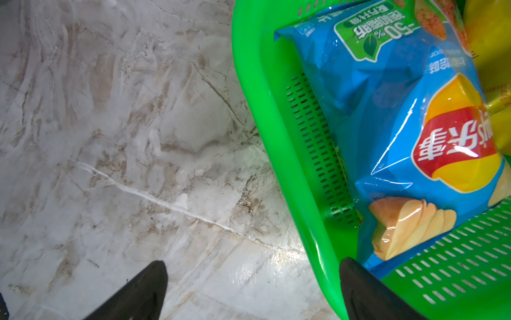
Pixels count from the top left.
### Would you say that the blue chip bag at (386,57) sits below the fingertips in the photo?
No.

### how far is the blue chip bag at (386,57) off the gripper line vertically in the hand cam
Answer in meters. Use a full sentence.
In the gripper's own frame, the blue chip bag at (386,57)'s up/down displacement from the approach line is 0.094 m up.

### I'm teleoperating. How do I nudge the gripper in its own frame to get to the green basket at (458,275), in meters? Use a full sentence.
For the tool tip to get to the green basket at (458,275), move it 0.159 m to the right, 0.045 m down and 0.024 m forward.

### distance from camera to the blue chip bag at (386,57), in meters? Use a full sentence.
The blue chip bag at (386,57) appears at a camera distance of 0.115 m.

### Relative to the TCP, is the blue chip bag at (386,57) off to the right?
Yes.

